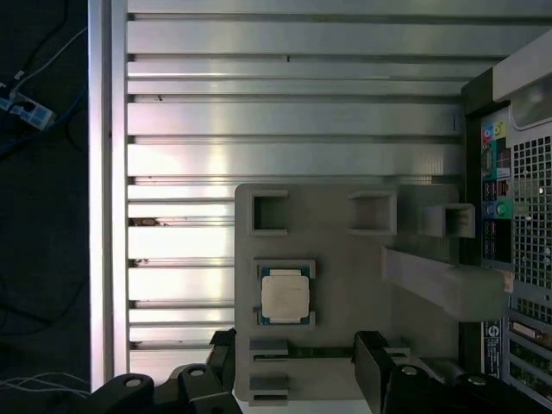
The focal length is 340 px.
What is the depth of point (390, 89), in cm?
33.4
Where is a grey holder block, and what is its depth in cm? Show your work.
Pixel: (447, 220)
Opposite edges: (421, 220), (474, 220)
Apparent size = 474 − 421 = 53 px
Actual size ≈ 4.4 cm
Distance from the camera = focal length × actual size / apparent size = 340 × 4.4 / 53 = 28.2 cm
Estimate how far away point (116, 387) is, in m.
0.094
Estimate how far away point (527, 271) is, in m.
0.264
